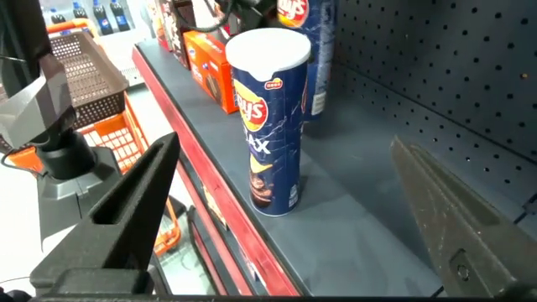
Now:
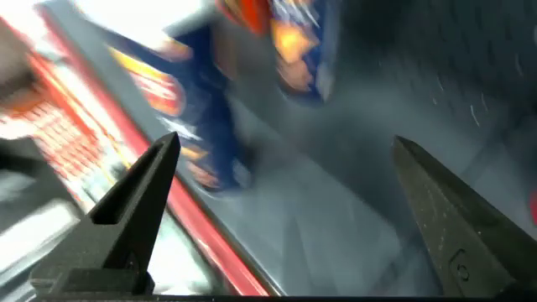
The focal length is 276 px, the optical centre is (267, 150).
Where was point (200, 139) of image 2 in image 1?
[268, 153]
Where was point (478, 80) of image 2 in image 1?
[511, 139]
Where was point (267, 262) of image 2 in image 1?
[305, 274]
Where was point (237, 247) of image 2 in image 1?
[279, 257]
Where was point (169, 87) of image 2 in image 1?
[259, 107]
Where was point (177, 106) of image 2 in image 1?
[258, 123]
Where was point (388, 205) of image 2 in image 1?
[422, 240]
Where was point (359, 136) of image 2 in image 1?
[397, 177]
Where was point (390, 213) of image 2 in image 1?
[423, 247]
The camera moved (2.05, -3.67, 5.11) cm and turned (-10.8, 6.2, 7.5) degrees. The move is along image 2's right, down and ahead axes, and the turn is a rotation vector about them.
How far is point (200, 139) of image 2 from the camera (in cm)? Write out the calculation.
In image 1: (268, 153)
Lens distortion: small
Without the rotation = (268, 153) rotated by (10.8, -6.2, -7.5) degrees = (235, 102)
Shift in y = 102 - 139 = -37 px
Pixels from centre = 102 - 150 = -48 px
Depth = (focal length · move down - pixels from centre · move ahead) / shift = (276 · (-3.67) - (-48) · 5.11) / (-37) = (-1012.92 - (-245.28)) / (-37) = -767.64 / (-37) = 20.7 cm
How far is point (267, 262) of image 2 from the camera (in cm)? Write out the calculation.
In image 1: (305, 274)
Lens distortion: small
Without the rotation = (305, 274) rotated by (10.8, -6.2, -7.5) degrees = (285, 211)
Shift in y = 211 - 262 = -51 px
Pixels from centre = 211 - 150 = 61 px
Depth = (focal length · move down - pixels from centre · move ahead) / shift = (276 · (-3.67) - 61 · 5.11) / (-51) = (-1012.92 - 311.71) / (-51) = -1324.63 / (-51) = 26.0 cm
